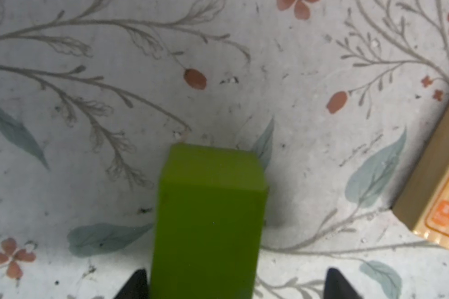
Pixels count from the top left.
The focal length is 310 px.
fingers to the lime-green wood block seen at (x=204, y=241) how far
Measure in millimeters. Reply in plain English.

The distance separating the lime-green wood block seen at (x=204, y=241) from the fingertips is 23 mm.

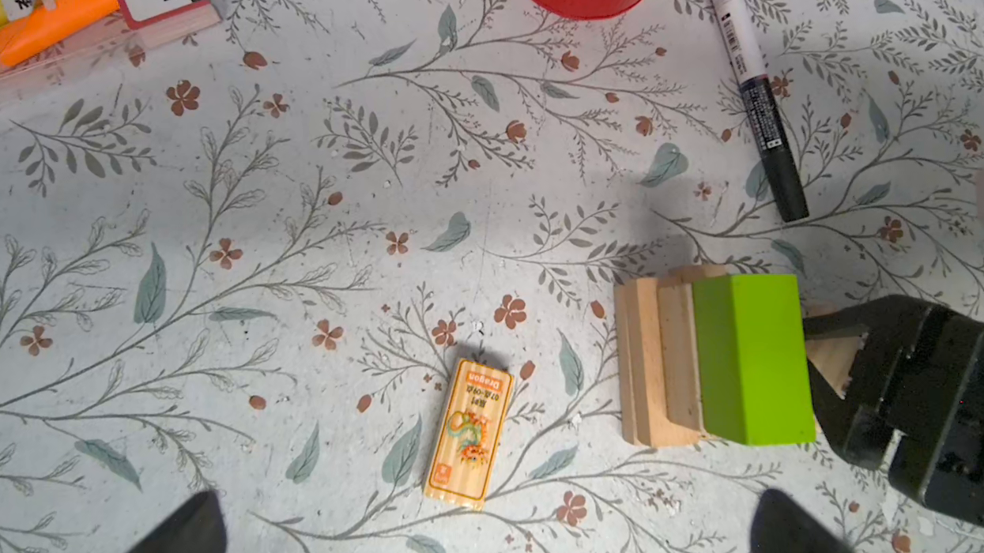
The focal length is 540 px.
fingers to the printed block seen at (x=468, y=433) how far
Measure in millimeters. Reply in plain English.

The distance separating the printed block seen at (x=468, y=433) from the fingertips is 166 mm.

